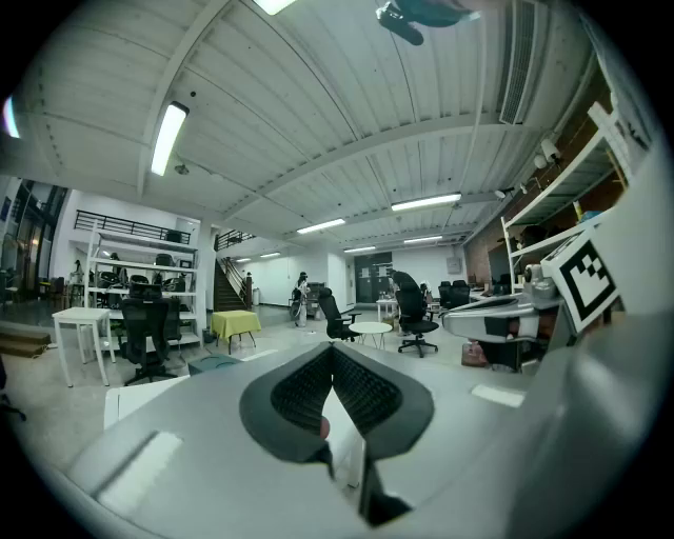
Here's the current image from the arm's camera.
Report the depth value at pixel <473, 316>. Tell me briefly.
Answer:
0.12 meters or so.
Camera-wise, pixel <236, 200> or pixel <358, 266>, which is closer? Answer in a sentence.
Answer:
Pixel <236, 200> is nearer.
i need the depth for pixel <414, 183>
Tell me briefly.
Answer:
Maybe 2.48 meters.
